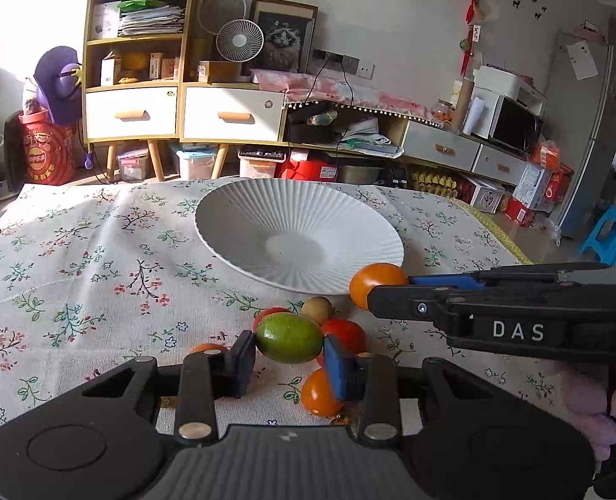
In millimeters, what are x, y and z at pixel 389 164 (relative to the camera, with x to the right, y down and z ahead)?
(359, -377, 1319)

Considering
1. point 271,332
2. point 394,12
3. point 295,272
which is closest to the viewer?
point 271,332

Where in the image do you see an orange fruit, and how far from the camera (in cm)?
(319, 394), 17.7 cm

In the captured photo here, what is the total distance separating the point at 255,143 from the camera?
3.690ft

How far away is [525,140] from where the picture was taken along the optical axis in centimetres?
136.9

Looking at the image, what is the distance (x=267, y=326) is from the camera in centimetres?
14.3

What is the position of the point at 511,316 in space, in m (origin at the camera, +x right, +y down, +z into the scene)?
(0.070, 0.022, 0.090)

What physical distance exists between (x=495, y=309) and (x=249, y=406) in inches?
6.17

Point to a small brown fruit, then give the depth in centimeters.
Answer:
(317,310), 23.7 centimeters

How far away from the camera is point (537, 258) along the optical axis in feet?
4.242

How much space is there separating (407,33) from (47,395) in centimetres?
171.7

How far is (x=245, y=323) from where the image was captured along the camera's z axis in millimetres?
236

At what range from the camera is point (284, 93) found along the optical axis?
1036 millimetres

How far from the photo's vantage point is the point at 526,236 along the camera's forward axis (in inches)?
58.89

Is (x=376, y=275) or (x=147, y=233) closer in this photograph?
(x=376, y=275)

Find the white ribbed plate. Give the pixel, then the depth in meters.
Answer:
(298, 232), 0.351 meters

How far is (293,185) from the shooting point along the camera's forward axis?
0.385 meters

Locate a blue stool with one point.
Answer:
(608,239)

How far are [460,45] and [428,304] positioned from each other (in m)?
1.779

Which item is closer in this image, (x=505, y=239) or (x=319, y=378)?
(x=319, y=378)

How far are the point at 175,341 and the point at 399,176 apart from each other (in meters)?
1.262
